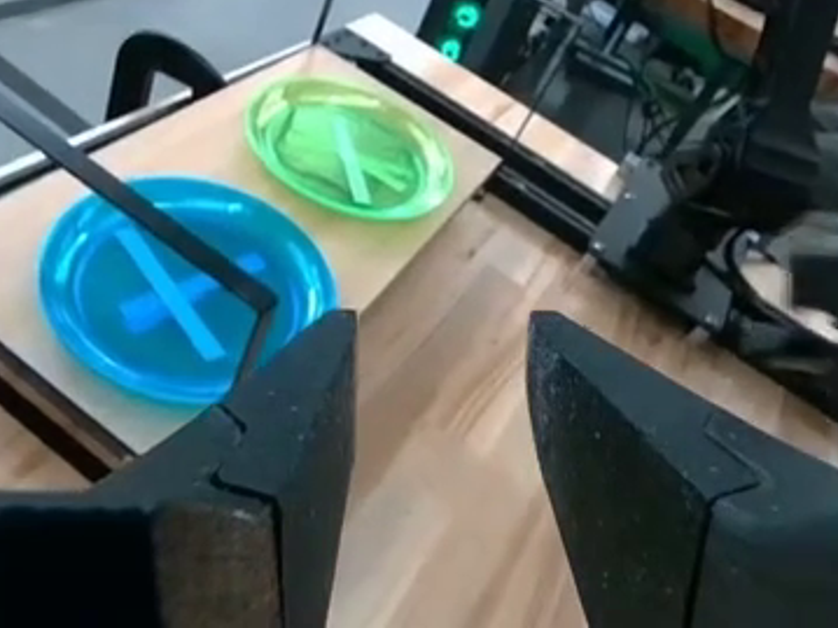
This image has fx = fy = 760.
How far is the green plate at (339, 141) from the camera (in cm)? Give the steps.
Physical size: about 15.6 cm
Edges: (253, 105), (446, 195)
Size in pixels = sqrt((446 - 253)^2 + (195 - 105)^2) = 213 px
Distance = focal length * physical size / size in pixels = 760 * 15.6 / 213 = 55.7 cm
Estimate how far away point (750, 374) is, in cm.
62.0
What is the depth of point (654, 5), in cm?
153.9
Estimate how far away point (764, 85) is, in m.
0.572
